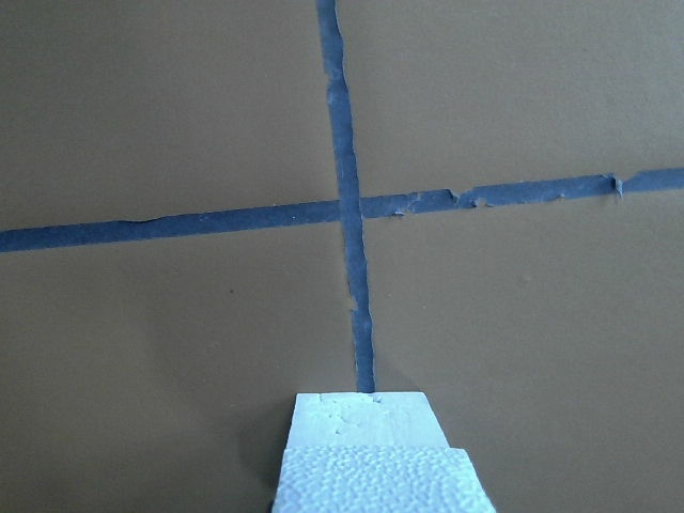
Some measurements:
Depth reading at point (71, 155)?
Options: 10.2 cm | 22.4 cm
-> 22.4 cm
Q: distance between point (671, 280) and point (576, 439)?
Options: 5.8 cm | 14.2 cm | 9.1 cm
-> 9.1 cm
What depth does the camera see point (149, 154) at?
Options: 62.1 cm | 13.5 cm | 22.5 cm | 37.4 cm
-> 22.5 cm
